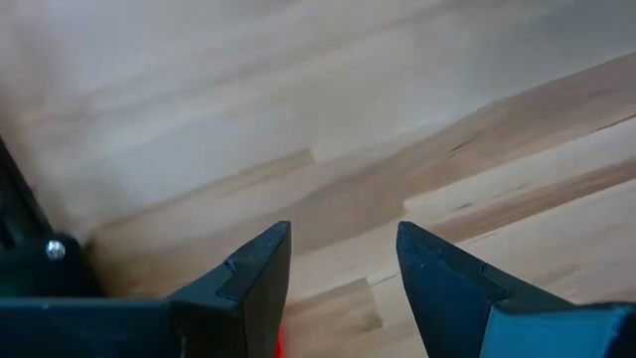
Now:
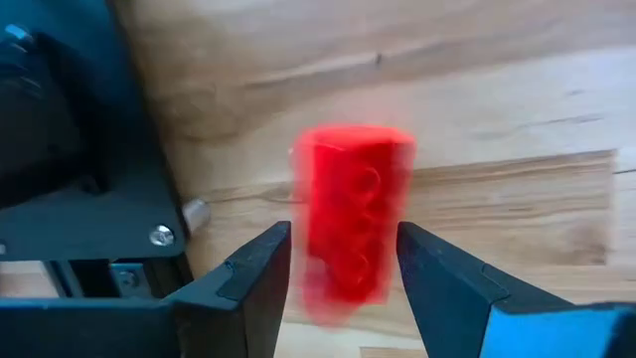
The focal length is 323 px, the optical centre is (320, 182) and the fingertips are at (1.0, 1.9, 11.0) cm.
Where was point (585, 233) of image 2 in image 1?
[370, 314]
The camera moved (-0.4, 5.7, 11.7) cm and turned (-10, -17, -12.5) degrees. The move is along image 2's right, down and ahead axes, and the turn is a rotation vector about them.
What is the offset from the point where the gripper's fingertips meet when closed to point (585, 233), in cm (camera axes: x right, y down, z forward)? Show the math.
Match in image 1: (370, 314)
Lens distortion: small
Without the rotation = (370, 314) rotated by (10, 17, 12.5) degrees = (443, 278)
Parallax in x = 443 − 585 = -142 px
Pixels from centre = 443 − 320 = 123 px
Depth = (focal length × move right − pixels from centre × move ahead) / parallax = (323 × (-0.4) − 123 × 11.7) / (-142) = (-129.2 − 1439.1) / (-142) = -1568.3 / (-142) = 11.0 cm
Right of the camera ≈ 9.2 cm
Down from the camera ≈ 1.8 cm
From the fingertips = (right, down, depth) − fingertips = (9.2, 1.8, 11.0) − (1.0, 1.9, 11.0) = (8.2, -0.1, 0.0) cm
Between the fingers? no
